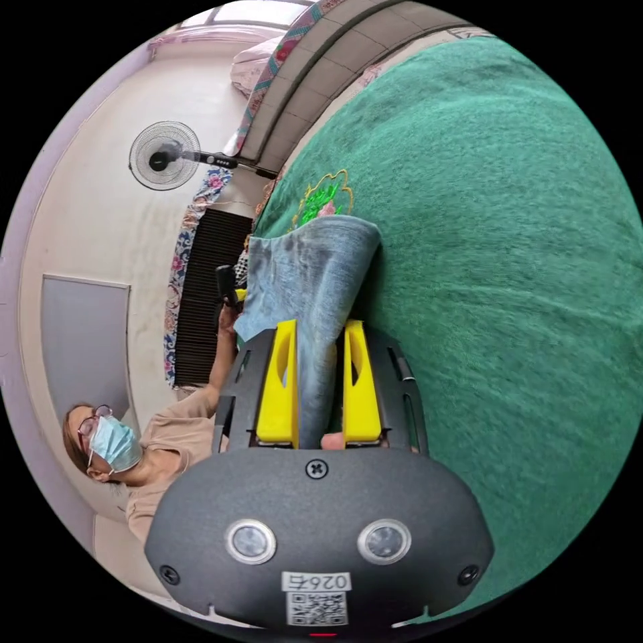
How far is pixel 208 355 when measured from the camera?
1726 mm

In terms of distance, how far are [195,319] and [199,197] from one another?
120.0 cm

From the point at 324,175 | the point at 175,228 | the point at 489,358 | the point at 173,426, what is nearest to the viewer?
the point at 489,358

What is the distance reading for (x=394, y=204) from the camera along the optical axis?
18.9 centimetres

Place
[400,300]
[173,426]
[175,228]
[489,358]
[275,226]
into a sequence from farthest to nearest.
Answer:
[175,228]
[275,226]
[173,426]
[400,300]
[489,358]

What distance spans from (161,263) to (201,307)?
72.3 cm

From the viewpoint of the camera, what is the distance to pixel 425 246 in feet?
0.52

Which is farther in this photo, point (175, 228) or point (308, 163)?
point (175, 228)

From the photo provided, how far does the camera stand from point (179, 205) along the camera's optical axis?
4.594ft

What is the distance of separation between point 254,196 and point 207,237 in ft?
2.05

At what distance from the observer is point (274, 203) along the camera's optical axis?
2.669 ft

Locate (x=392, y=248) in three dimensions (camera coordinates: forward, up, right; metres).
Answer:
(0.193, 0.088, 0.076)

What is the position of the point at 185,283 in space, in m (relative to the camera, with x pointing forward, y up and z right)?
(1.493, 0.421, -1.315)

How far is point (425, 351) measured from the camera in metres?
0.15

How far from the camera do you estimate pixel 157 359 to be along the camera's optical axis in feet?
5.21

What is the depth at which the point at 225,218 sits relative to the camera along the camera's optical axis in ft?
4.91

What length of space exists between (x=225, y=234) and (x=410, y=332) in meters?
1.92

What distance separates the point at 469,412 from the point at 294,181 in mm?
796

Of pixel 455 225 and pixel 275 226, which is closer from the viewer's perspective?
pixel 455 225

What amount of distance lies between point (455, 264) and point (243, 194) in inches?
84.01

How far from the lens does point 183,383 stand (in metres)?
1.66

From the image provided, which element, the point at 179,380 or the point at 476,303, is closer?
the point at 476,303

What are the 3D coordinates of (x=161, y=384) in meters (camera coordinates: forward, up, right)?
(1.607, -0.631, -1.824)
